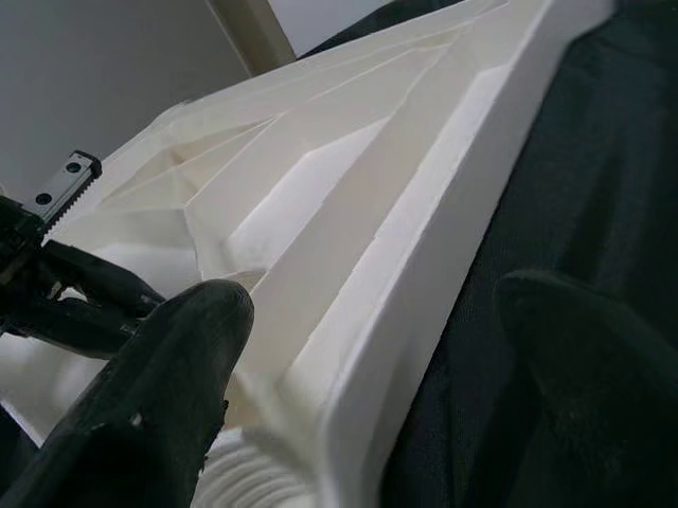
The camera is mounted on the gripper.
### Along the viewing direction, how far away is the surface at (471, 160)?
Approx. 16.5 cm.

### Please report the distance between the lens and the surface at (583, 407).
Approx. 7.3 cm.

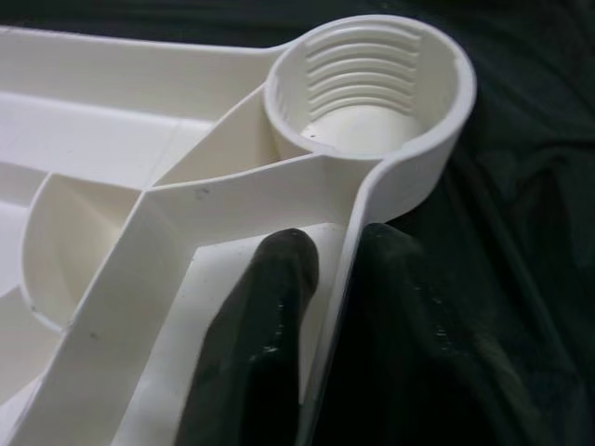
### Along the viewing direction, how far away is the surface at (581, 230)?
Approx. 11.2 cm.

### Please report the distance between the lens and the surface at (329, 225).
Approx. 11.5 cm.

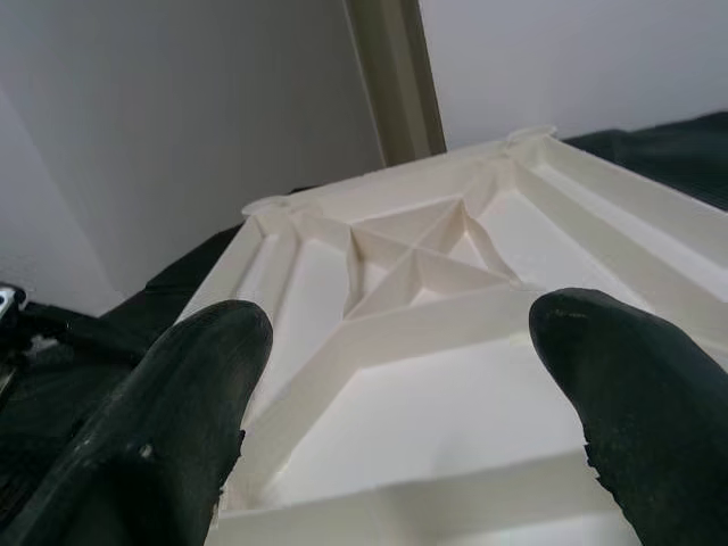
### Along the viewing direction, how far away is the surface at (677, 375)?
Approx. 6.4 cm.

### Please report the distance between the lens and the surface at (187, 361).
Approx. 6.8 cm.

